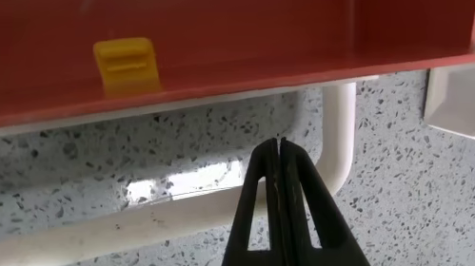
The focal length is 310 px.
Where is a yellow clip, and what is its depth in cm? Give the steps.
Location: (125, 64)
Endpoints: (100, 71), (156, 62)
Size in the image = √((156 - 100)² + (71 - 62)²) = 57 px
Physical size ≈ 1.7 cm
Distance from the camera = focal length · physical size / size in the image = 310 · 1.7 / 57 = 9.2 cm
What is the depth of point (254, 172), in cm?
11.4
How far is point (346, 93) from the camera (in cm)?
13.5
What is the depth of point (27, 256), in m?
0.112
